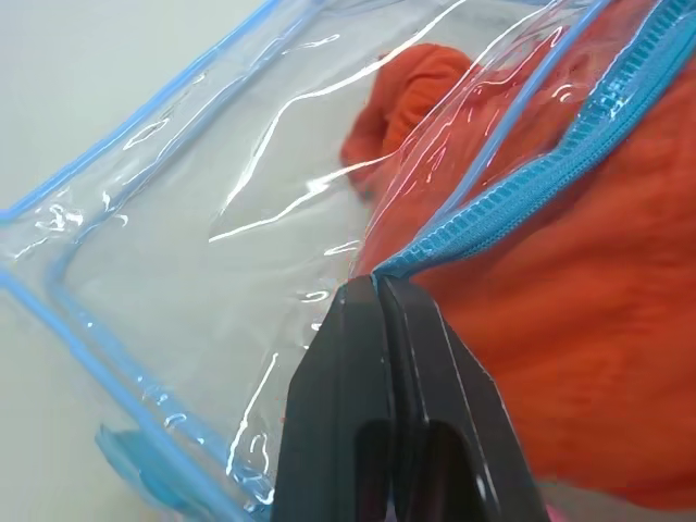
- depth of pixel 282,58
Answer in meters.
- 0.221 meters.
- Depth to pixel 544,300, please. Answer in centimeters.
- 9.5 centimeters.
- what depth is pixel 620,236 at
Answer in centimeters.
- 9.2 centimeters.
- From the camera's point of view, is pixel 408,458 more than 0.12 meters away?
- No.
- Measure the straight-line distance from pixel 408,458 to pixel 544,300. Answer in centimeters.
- 5.2 centimeters.
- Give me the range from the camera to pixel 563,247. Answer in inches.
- 3.7 inches.
